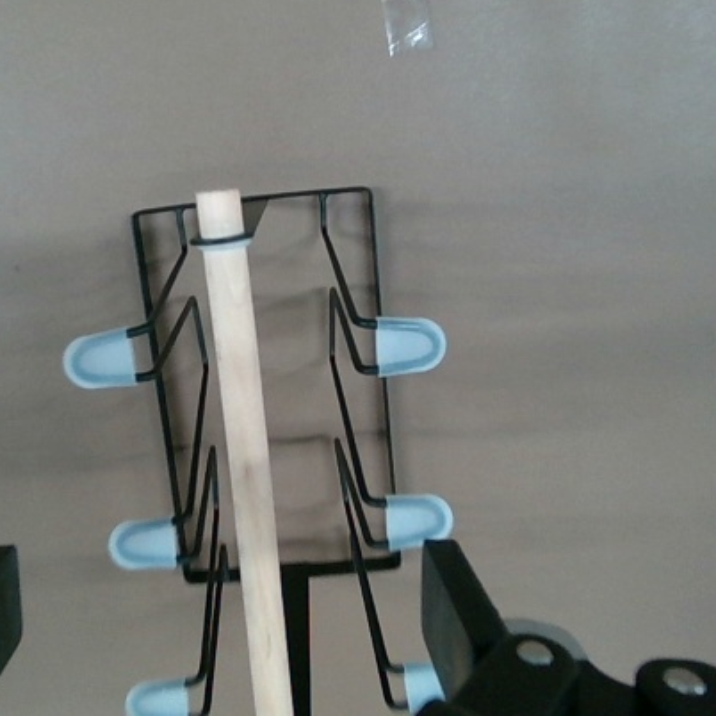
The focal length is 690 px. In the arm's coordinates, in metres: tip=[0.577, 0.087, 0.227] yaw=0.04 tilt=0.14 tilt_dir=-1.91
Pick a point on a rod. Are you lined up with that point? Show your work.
Rod: at (235, 396)
Spot straight below the gripper: (245, 446)
Error right in the image ≈ -0.002 m
Error up in the image ≈ 0.018 m
Image right, in the arm's axes = (cos(yaw), sin(yaw)) = (cos(0.04), sin(0.04)) = (0.999, 0.040)
Image up, in the arm's axes = (-sin(yaw), cos(yaw)) = (-0.040, 0.999)
Move = error right × image right + error up × image up = -0.002 × (0.999, 0.040) + 0.018 × (-0.040, 0.999) = (-0.003, 0.018) m
Goal = tip + move = (0.577, 0.087) + (-0.003, 0.018) = (0.574, 0.105) m
Distance to move = √((-0.003)² + 0.018²) = 0.018 m
Lined up (within 0.02 m)? 0.018 < 0.02, so yes
